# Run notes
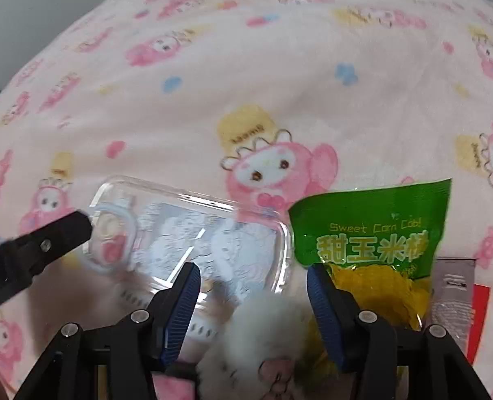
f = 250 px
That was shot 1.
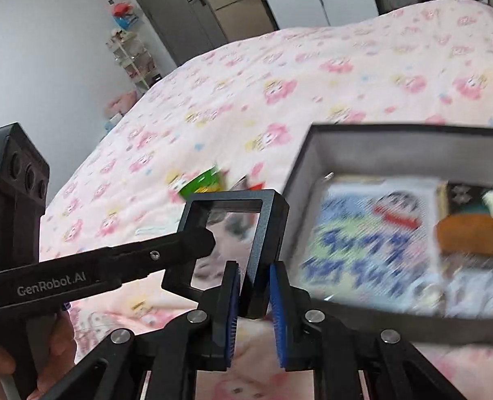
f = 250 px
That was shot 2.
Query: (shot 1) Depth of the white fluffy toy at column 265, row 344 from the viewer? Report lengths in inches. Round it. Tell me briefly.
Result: Close to 4 inches.
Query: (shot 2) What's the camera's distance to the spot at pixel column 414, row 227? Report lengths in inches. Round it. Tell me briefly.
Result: The spot at pixel column 414, row 227 sits about 9 inches away.
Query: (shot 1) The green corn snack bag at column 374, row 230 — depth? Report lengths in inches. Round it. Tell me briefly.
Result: Looks like 5 inches.
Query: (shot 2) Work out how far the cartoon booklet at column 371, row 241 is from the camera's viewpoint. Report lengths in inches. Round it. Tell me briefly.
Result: Estimated at 10 inches.
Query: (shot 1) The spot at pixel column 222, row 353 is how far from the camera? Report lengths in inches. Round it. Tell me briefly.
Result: Maybe 4 inches.
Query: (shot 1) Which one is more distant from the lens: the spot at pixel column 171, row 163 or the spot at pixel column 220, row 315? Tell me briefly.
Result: the spot at pixel column 171, row 163
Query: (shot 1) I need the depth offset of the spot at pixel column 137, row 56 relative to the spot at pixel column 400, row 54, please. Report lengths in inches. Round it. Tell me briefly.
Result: About 3 inches further away.
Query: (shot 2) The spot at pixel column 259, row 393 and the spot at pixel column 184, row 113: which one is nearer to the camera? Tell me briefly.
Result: The spot at pixel column 259, row 393.
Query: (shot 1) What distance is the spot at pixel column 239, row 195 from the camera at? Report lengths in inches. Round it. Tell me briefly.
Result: I'd say 7 inches.
